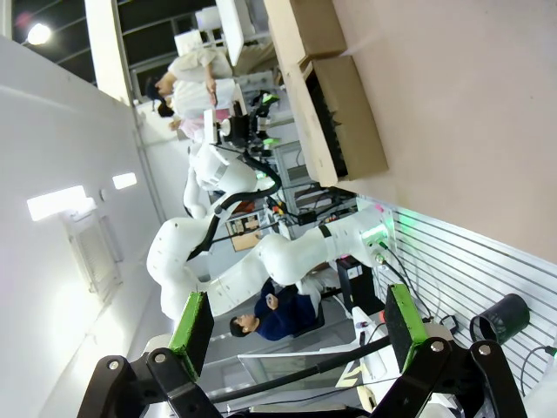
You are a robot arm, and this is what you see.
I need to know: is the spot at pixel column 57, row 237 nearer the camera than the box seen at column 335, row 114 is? Nope.
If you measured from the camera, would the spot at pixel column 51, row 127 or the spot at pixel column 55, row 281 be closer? The spot at pixel column 55, row 281.
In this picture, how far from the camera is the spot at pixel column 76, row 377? Approximately 5.9 feet.
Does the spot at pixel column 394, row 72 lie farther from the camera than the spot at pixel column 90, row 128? Nope.
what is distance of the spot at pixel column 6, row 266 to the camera Approximately 4.8 feet.
